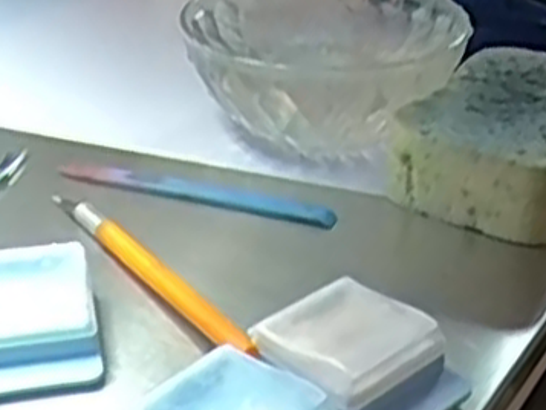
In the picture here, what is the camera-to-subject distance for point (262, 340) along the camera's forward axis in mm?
292

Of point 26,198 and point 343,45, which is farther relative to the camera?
point 343,45

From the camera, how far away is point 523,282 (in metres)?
0.385

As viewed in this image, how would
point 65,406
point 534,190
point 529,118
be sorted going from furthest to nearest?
point 529,118
point 534,190
point 65,406

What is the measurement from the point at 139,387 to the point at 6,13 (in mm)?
377

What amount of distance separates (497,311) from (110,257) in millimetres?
153

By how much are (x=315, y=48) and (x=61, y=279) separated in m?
0.201

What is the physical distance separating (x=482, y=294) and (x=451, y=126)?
67mm

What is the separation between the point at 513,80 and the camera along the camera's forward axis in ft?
1.418

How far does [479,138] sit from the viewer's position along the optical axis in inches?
14.83

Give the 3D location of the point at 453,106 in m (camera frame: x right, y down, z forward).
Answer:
(0.072, -0.039, 0.405)

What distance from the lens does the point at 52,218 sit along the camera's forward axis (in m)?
0.377

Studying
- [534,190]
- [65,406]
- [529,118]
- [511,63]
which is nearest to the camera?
[65,406]

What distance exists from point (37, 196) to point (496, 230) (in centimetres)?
17.5

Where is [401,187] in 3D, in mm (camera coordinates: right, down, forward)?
(49, -7, 390)

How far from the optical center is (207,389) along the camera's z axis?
270 mm

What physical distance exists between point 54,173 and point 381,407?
0.621ft

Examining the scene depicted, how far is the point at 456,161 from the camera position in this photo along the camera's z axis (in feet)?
1.210

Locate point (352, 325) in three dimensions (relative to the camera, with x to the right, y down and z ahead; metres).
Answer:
(0.023, 0.035, 0.296)

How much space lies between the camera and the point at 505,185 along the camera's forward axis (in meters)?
0.361

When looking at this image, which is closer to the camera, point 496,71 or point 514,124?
point 514,124

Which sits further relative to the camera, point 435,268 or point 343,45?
point 343,45

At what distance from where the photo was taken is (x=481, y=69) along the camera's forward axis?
1.438 ft
